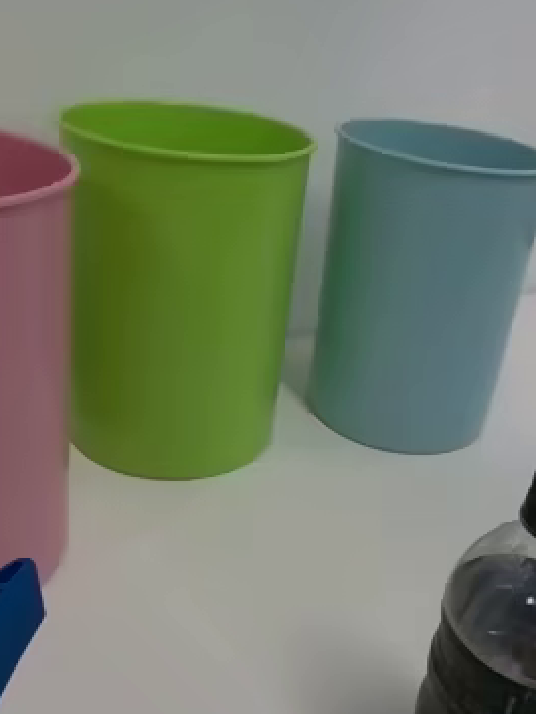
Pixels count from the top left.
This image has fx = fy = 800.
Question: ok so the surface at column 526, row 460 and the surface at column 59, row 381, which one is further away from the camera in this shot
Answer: The surface at column 526, row 460, I'd say.

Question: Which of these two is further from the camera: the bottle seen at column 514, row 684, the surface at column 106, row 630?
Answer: Probably the surface at column 106, row 630.

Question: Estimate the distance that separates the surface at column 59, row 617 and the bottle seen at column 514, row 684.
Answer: Estimated: 25.7cm.

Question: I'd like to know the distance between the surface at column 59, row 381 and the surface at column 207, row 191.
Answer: Looks like 13.3cm.

